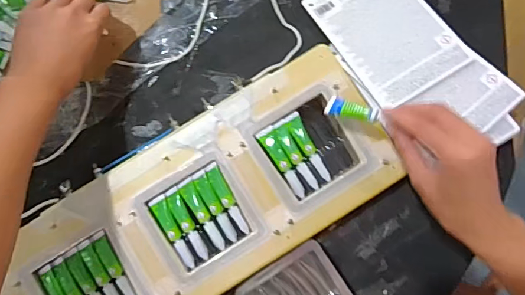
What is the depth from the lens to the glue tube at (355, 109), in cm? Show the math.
Opposite edges: (326, 105), (380, 118)
Actual size across the view ≈ 5.4 cm
Size in the image = sqrt((380 - 326)^2 + (118 - 105)^2) = 56 px
Focal length ≈ 430 px
Distance = focal length * actual size / size in the image = 430 * 5.4 / 56 = 41.5 cm
